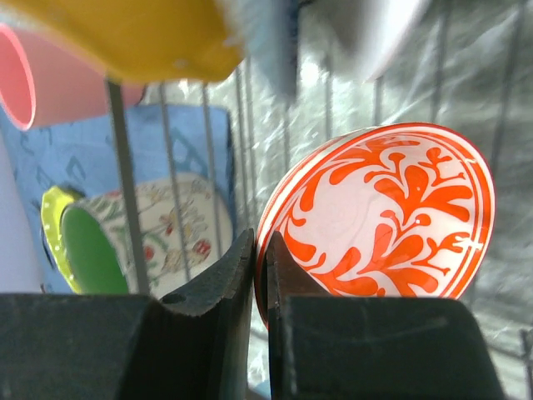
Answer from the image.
Query: Would the test x < width / 2 evaluate to true for the red-patterned bowl at (386, 214)?
Result: no
Query: If a tag for the gripper must sit beside it facing the pink cup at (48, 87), should it go on the gripper's right or left side?
Result: left
Query: After a horizontal flip of this photo, the pink cup would be on which side of the gripper: left or right?
Result: right
